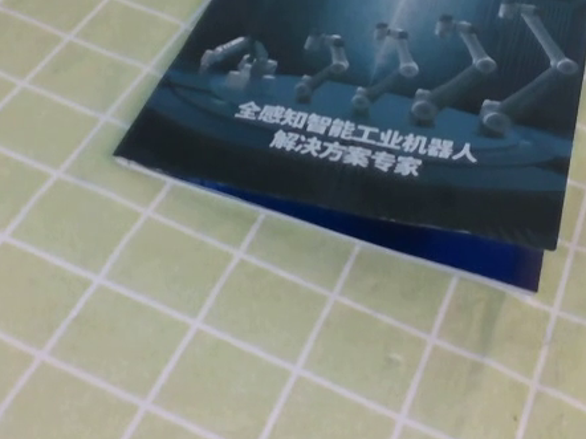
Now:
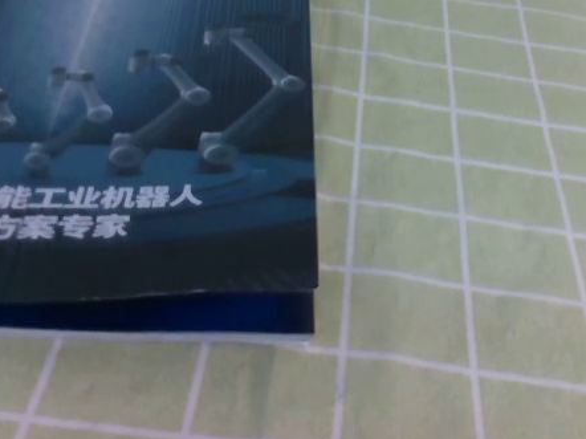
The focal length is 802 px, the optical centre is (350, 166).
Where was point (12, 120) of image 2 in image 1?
[346, 64]
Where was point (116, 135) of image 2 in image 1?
[418, 91]
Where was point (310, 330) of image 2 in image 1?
[534, 288]
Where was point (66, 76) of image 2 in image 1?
[387, 31]
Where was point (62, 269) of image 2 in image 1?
[370, 197]
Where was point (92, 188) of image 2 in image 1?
[397, 133]
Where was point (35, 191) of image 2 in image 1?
[357, 127]
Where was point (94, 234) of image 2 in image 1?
[395, 170]
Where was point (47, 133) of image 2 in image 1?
[369, 80]
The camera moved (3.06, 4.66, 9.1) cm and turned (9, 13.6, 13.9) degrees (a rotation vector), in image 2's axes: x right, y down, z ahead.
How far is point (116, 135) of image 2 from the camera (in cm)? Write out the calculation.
Match in image 1: (418, 91)
Lens distortion: small
Corrected for the turn = (418, 91) rotated by (-9, -13.6, -13.9) degrees = (223, 226)
Disparity in x = 223 - 116 = 107 px
Pixels from centre = 223 - 350 = -127 px
Depth = (focal length × move right - pixels from centre × move ahead) / disparity = (802 × 3.06 - (-127) × 9.1) / 107 = (2454.12 - (-1155.7)) / 107 = 3609.82 / 107 = 33.7 cm
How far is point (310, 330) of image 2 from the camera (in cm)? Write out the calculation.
Match in image 1: (534, 288)
Lens distortion: small
Corrected for the turn = (534, 288) rotated by (-9, -13.6, -13.9) degrees = (384, 389)
Disparity in x = 384 - 310 = 74 px
Pixels from centre = 384 - 350 = 34 px
Depth = (focal length × move right - pixels from centre × move ahead) / disparity = (802 × 3.06 - 34 × 9.1) / 74 = (2454.12 - 309.4) / 74 = 2144.72 / 74 = 29.0 cm
